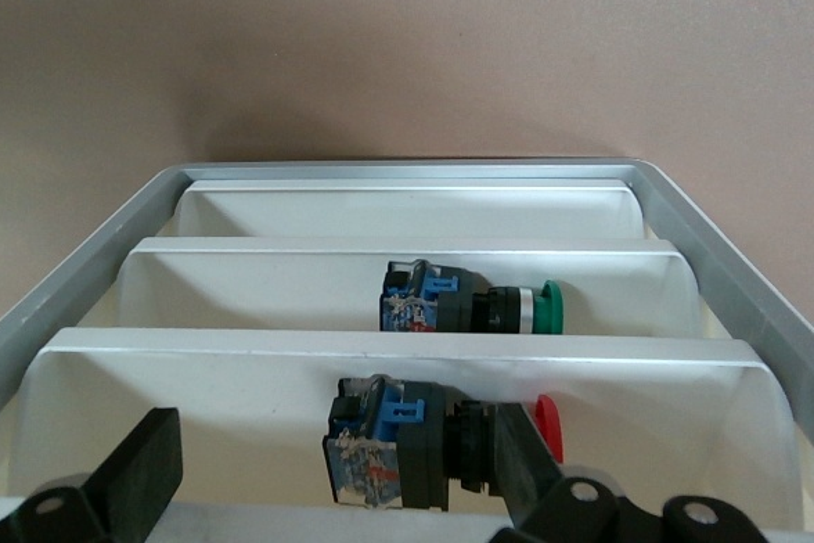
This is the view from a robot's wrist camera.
Q: Would lining up on the green-capped switch near column 468, row 301 mean heading right?
A: yes
Q: Sideways adjustment for the top drawer near column 205, row 391, in meters? Round it.
A: left: 0.05m
Q: how much left or right till im lined up with the red-capped switch near column 406, row 443
Use meters. Round it.
A: right: 0.02m
Q: Would a 0.02m advance of the TCP along its approach vector fall short of the top drawer near column 205, row 391?
A: yes
Q: How far does the hand need to go straight ahead to be even with the red-capped switch near column 406, row 443, in meters? Round it.
A: 0.01m
